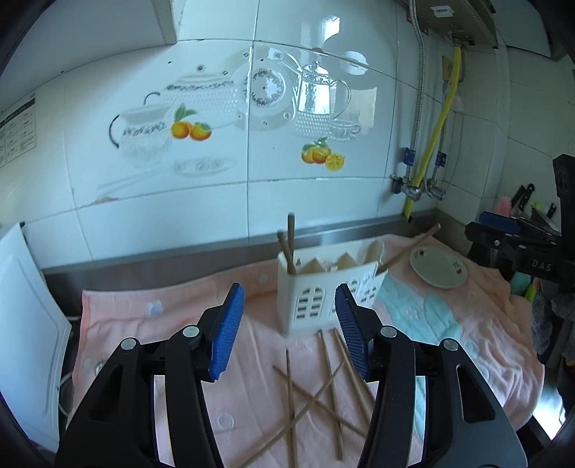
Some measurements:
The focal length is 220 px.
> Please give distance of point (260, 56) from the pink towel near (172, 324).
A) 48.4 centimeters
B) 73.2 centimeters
A) 48.4 centimeters
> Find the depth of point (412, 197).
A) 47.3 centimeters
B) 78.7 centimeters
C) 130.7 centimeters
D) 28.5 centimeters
A) 47.3 centimeters
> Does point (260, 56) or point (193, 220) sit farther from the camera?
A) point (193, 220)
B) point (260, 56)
A) point (193, 220)
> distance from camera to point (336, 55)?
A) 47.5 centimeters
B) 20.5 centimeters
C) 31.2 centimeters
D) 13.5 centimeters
C) 31.2 centimeters
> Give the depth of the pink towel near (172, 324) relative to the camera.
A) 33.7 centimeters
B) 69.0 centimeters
A) 33.7 centimeters
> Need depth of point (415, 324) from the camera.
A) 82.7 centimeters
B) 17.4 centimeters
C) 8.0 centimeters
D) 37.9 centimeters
D) 37.9 centimeters
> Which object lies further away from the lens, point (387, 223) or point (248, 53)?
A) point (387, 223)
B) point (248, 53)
A) point (387, 223)
